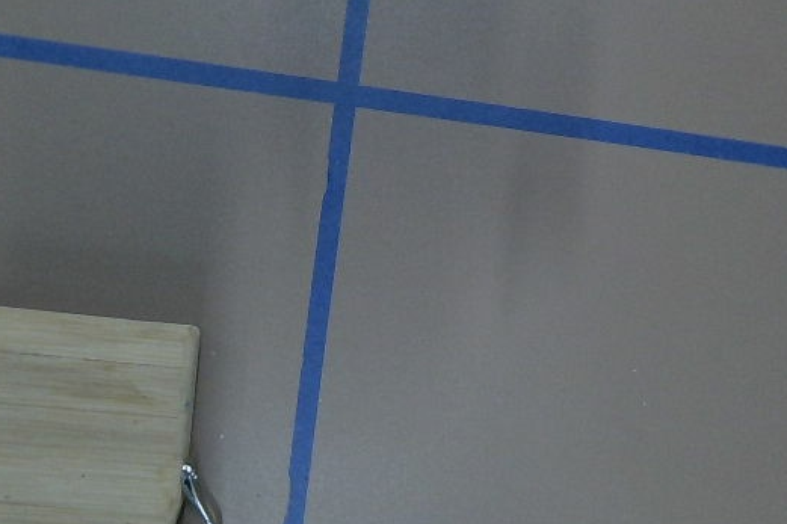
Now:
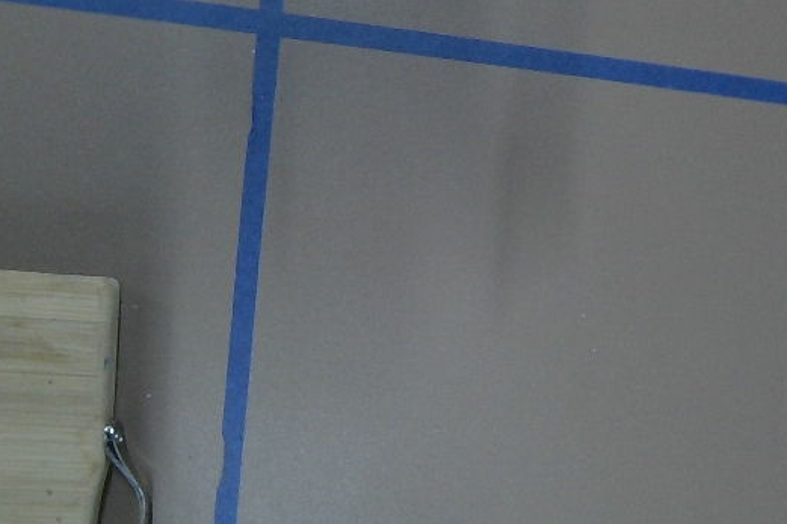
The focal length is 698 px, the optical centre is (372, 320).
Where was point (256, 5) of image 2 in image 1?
[335, 78]
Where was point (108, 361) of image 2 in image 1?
[188, 404]
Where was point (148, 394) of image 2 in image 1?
[222, 435]
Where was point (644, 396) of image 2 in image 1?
[690, 450]
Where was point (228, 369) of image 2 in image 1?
[297, 413]
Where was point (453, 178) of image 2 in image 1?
[513, 240]
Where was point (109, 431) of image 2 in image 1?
[186, 469]
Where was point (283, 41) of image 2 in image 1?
[358, 111]
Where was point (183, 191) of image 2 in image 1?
[262, 246]
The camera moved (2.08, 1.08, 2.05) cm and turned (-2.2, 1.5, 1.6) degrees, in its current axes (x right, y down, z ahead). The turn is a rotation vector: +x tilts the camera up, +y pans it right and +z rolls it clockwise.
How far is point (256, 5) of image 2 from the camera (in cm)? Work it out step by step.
In image 1: (335, 78)
Lens distortion: small
Corrected for the turn = (335, 78) rotated by (2.2, -1.5, -1.6) degrees = (309, 48)
Shift in x = 309 - 256 = 53 px
Pixels from centre = 309 - 372 = -63 px
Depth = (focal length * move right - pixels from centre * move ahead) / shift = (698 * 2.08 - (-63) * 2.05) / 53 = (1451.84 - (-129.15)) / 53 = 1580.99 / 53 = 29.8 cm
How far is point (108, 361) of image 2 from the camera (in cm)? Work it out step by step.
In image 1: (188, 404)
Lens distortion: small
Corrected for the turn = (188, 404) rotated by (2.2, -1.5, -1.6) degrees = (171, 383)
Shift in x = 171 - 108 = 63 px
Pixels from centre = 171 - 372 = -201 px
Depth = (focal length * move right - pixels from centre * move ahead) / shift = (698 * 2.08 - (-201) * 2.05) / 63 = (1451.84 - (-412.05)) / 63 = 1863.89 / 63 = 29.6 cm
